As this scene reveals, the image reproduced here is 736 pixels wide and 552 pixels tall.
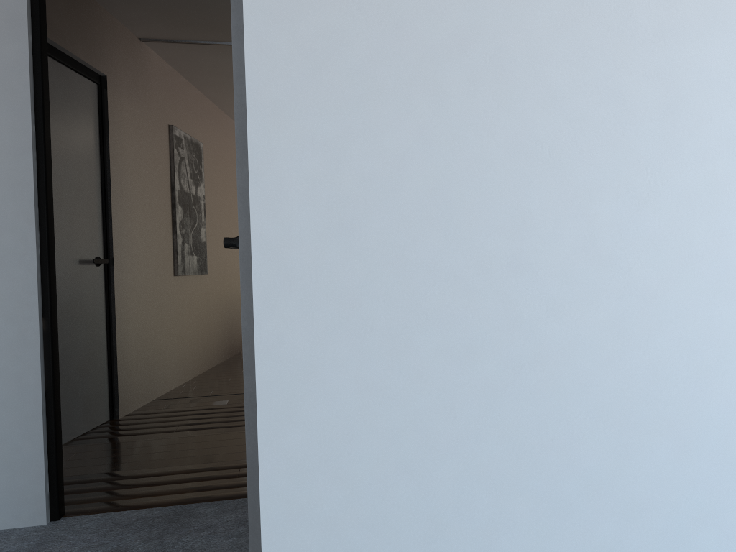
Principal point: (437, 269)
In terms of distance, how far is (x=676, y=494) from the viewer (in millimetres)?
1035

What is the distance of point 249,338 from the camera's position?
5.15ft

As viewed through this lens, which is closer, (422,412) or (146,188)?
(422,412)

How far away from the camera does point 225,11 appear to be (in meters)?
3.95

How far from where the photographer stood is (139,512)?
235 cm

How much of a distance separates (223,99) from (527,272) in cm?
565

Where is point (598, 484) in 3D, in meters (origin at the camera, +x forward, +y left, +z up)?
(1.03, -0.26, -0.35)

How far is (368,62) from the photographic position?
1.00 metres

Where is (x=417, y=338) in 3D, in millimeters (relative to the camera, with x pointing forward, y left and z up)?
(1005, 31, -110)

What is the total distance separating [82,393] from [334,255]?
3.20 m

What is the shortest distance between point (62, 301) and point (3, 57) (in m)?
1.52

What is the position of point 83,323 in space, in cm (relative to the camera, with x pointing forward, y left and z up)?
(356, 199, -30)

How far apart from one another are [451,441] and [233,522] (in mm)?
1561

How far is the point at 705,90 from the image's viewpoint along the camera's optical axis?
1031mm

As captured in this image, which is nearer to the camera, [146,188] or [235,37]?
[235,37]

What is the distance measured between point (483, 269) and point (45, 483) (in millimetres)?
2085

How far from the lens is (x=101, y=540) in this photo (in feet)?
6.93

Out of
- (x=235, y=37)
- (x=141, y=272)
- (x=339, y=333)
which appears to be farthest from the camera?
(x=141, y=272)

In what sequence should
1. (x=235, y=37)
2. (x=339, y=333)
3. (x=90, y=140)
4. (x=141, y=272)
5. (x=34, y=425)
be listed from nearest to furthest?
(x=339, y=333)
(x=235, y=37)
(x=34, y=425)
(x=90, y=140)
(x=141, y=272)

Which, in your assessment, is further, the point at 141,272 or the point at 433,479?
the point at 141,272

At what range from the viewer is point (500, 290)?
1.01 meters

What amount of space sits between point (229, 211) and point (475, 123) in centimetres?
599

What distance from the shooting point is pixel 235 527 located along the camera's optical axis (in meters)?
2.18
